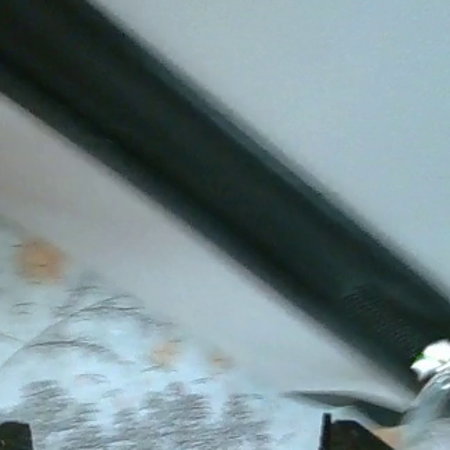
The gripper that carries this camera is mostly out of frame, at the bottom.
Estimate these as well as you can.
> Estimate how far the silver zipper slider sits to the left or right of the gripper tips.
Estimate: 7.9 centimetres right.
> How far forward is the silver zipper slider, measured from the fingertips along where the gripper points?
Close to 5.7 centimetres.
